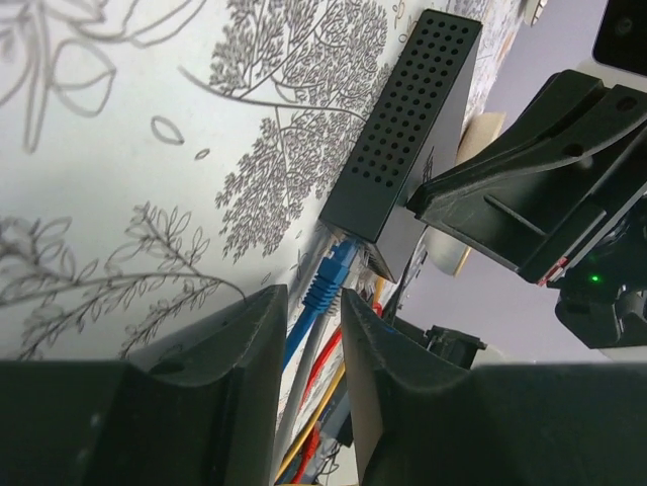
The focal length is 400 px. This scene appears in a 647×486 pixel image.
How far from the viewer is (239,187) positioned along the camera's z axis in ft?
0.322

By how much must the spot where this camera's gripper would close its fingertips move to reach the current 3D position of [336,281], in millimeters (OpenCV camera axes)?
(10, -3, 16)

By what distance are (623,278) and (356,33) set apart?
0.274 meters

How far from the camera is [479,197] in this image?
18.3cm

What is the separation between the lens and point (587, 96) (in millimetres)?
194

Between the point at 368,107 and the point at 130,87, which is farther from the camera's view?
the point at 368,107

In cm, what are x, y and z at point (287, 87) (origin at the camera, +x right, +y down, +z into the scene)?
(-0.7, -3.9, 9.8)

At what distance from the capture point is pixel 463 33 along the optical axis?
0.516 feet

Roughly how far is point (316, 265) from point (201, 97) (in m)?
0.119

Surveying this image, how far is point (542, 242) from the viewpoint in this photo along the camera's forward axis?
0.204m

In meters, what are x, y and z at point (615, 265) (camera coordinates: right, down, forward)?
(0.214, 0.014, 0.280)

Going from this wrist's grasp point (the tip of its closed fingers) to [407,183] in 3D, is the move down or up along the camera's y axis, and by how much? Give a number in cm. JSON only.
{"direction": "up", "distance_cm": 4.3}

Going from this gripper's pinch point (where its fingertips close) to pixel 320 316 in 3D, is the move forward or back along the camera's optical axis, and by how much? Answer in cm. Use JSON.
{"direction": "forward", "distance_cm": 2.5}

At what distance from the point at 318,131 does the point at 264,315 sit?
0.059 m

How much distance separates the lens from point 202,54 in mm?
69

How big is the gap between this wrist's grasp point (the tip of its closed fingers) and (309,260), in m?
0.025

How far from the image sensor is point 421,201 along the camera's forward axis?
0.173 metres

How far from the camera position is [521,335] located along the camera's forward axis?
0.787 m

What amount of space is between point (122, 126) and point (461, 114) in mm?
182

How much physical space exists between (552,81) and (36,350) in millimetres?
246

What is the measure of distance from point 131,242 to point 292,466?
384 mm

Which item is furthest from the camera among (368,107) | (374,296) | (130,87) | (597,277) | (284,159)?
(374,296)

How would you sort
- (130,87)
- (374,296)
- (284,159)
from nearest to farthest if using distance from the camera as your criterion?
(130,87) < (284,159) < (374,296)

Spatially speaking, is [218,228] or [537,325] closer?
[218,228]

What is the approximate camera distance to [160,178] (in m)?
0.073

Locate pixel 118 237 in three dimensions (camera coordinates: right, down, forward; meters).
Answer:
(-0.035, -0.002, 0.070)

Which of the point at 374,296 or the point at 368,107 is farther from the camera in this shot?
the point at 374,296
